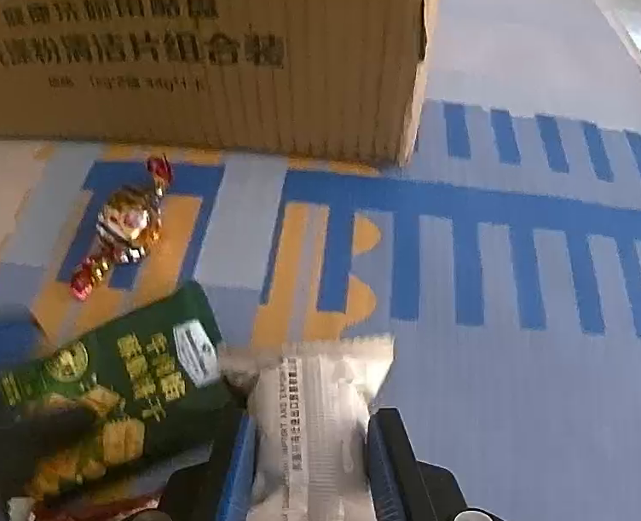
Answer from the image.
Q: does the camera sit more than 0.2 metres from point (440, 105)
A: Yes
Q: does the camera sit more than 0.4 metres from point (70, 155)
A: No
Q: does the camera sit more than 0.1 metres from point (411, 153)
A: Yes
Q: does the camera sit more than 0.35 metres from point (431, 181)
A: No
Q: does the camera sit more than 0.11 metres from point (548, 211)
A: Yes
